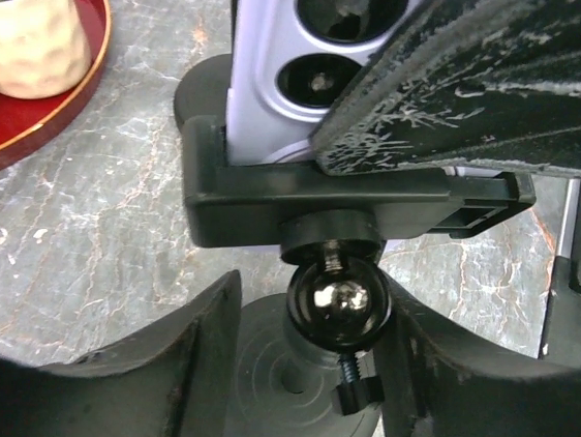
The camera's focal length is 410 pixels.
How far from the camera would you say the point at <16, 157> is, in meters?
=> 0.302 m
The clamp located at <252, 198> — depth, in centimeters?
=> 9.2 cm
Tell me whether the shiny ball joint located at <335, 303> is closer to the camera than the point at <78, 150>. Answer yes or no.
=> yes
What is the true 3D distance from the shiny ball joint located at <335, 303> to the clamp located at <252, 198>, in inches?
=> 1.3 in
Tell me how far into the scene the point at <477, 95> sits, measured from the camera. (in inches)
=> 2.5 in
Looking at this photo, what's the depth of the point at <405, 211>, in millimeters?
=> 104 mm
